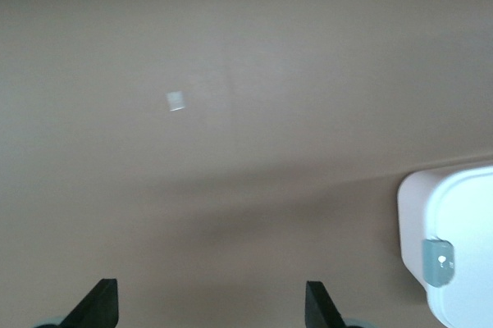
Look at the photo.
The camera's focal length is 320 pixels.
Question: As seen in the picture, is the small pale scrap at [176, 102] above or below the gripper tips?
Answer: Above

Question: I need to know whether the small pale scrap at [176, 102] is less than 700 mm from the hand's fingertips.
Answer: Yes

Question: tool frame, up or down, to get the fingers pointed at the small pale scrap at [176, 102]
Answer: Up

